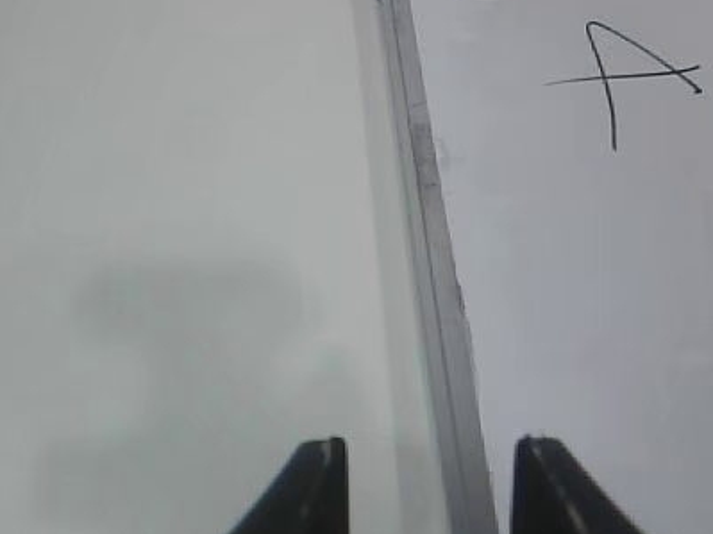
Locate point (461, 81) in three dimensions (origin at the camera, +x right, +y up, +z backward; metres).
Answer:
(0.057, 0.100, -0.471)

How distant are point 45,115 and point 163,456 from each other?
8.81 inches

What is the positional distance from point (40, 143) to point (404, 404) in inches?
9.75

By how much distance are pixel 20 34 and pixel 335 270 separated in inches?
10.44

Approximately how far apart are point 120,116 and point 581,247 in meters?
0.25

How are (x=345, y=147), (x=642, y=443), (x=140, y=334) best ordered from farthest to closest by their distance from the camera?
1. (x=345, y=147)
2. (x=140, y=334)
3. (x=642, y=443)

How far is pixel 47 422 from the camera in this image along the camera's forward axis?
0.37m

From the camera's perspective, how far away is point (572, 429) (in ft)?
1.11

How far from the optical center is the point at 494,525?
0.32 m

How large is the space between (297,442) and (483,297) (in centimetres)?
10.2

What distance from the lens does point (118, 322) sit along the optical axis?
0.40 m

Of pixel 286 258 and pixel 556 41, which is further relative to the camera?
pixel 556 41

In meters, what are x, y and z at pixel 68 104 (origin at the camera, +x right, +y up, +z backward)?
(-0.155, 0.088, -0.489)

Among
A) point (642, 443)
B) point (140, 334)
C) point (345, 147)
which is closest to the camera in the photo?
point (642, 443)

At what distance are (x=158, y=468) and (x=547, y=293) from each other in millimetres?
177

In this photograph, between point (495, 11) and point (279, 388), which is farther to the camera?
point (495, 11)

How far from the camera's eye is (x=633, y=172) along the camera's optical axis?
1.379ft

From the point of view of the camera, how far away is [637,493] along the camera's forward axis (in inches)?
12.63

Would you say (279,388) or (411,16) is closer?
(279,388)

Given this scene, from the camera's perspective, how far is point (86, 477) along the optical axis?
0.35 meters

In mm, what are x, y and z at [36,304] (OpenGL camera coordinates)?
(-142, -17, -405)

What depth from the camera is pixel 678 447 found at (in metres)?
0.33

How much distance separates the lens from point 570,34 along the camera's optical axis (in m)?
0.49
